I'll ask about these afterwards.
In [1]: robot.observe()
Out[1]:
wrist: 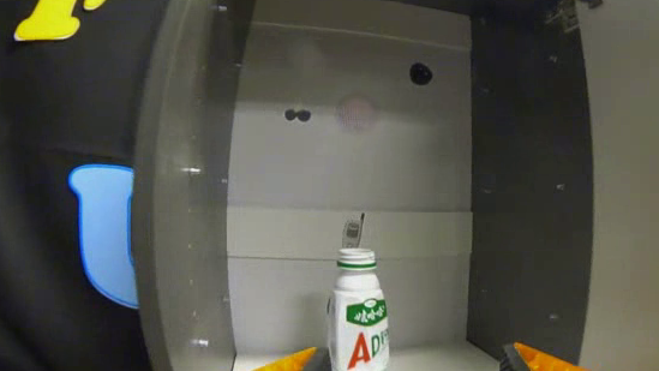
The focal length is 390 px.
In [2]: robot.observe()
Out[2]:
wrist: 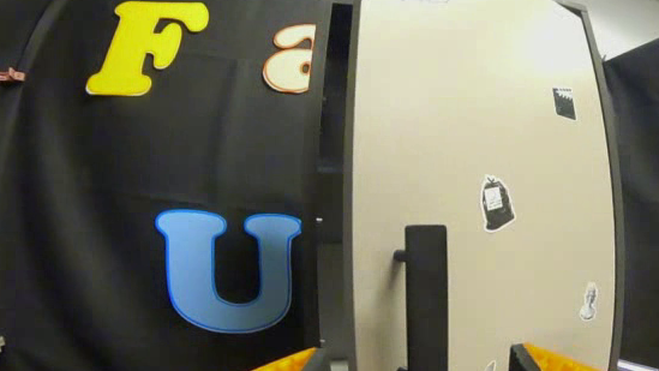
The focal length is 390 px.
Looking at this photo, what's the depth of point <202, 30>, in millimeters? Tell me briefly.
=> In camera coordinates, point <202, 30> has a depth of 892mm.
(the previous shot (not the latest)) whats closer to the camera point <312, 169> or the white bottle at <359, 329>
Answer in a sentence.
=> Of point <312, 169> and the white bottle at <359, 329>, the lower depth value goes to the white bottle at <359, 329>.
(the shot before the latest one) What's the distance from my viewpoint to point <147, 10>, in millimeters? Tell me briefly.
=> In camera coordinates, point <147, 10> has a depth of 679mm.
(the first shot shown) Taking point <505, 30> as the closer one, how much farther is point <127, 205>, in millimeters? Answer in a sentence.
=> The additional distance from the camera to point <127, 205>, beyond point <505, 30>, is 202mm.
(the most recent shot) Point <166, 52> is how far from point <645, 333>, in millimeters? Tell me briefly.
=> The estimated distance from point <166, 52> to point <645, 333> is 1833mm.
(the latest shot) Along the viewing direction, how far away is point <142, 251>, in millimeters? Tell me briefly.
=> The z-distance from the camera to point <142, 251> is 759mm.
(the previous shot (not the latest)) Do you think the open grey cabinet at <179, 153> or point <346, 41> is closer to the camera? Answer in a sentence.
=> From the camera's viewpoint, the closer of the open grey cabinet at <179, 153> and point <346, 41> is the open grey cabinet at <179, 153>.
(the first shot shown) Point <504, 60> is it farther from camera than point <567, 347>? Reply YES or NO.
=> YES
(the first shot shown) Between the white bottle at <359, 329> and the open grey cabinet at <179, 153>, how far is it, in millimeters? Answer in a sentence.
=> As the crow flies, the open grey cabinet at <179, 153> to the white bottle at <359, 329> is 253mm.
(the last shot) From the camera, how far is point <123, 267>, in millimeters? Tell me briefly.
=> The distance between the lens and point <123, 267> is 743mm.
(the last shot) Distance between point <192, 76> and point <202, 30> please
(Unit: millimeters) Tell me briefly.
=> The real-world distance between point <192, 76> and point <202, 30> is approximately 155mm.
